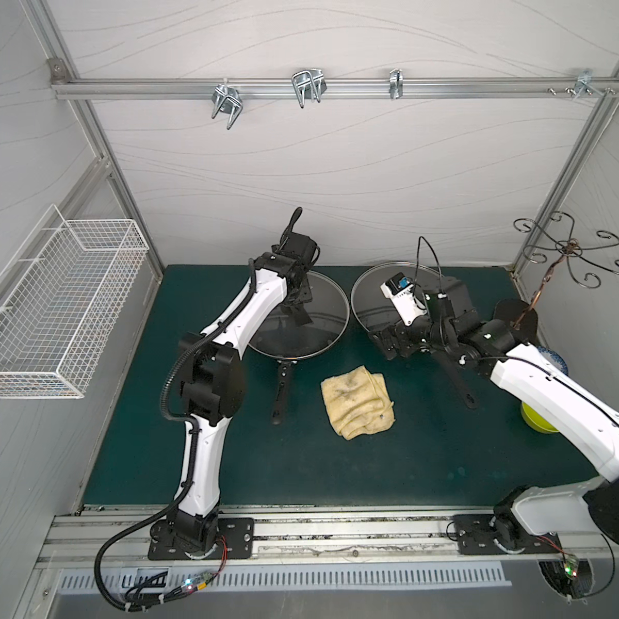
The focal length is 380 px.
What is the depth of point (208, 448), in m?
0.601
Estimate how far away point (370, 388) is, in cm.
94.9
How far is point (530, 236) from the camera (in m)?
1.159
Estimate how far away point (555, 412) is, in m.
0.477
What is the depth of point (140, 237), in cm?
79.9
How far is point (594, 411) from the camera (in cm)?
46.1
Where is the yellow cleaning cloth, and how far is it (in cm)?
(358, 402), 92.4 cm
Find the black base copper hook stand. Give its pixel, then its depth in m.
(563, 245), 0.844 m
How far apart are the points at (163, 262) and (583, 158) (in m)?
1.241
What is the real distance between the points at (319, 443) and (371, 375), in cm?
21.7
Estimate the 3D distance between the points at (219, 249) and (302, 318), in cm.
47.1
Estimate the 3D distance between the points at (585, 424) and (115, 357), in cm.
102.7
